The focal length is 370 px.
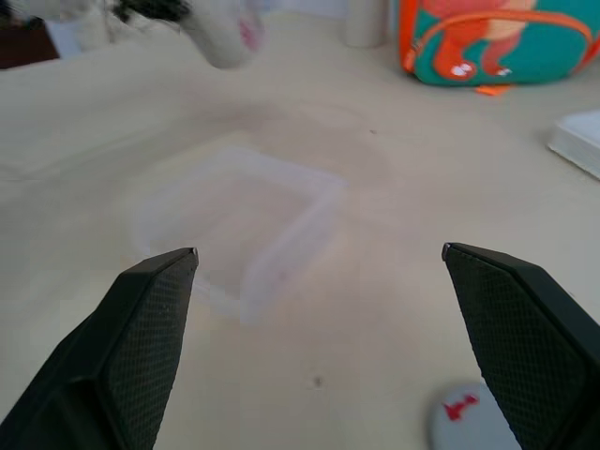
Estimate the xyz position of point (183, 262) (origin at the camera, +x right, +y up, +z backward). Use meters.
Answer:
(-0.027, -0.010, -0.091)

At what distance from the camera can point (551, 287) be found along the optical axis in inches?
2.72

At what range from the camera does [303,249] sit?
257 millimetres

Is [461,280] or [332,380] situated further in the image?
[332,380]

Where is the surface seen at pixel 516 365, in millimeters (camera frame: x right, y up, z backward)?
(43, -27, -71)

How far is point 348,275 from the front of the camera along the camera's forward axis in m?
0.24

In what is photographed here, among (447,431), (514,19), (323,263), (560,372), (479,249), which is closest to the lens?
(560,372)

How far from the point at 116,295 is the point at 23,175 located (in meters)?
0.37

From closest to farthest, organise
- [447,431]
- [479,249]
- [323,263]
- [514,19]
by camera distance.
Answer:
1. [479,249]
2. [447,431]
3. [323,263]
4. [514,19]

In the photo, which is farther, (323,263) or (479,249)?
(323,263)

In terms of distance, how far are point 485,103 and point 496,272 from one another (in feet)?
1.42

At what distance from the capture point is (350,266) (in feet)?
0.80

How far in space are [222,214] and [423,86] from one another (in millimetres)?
347

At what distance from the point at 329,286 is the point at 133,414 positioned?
17.6 cm

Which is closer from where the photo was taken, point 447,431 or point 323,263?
point 447,431

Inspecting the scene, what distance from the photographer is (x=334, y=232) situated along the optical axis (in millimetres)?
270

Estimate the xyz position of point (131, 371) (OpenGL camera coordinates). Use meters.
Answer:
(-0.027, -0.025, -0.062)

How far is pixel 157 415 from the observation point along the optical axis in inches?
2.80

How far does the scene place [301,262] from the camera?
0.25m

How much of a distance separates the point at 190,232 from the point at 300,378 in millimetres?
143

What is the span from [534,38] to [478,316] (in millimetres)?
481

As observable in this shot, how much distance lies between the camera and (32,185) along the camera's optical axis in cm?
34.4

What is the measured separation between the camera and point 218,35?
25.5cm
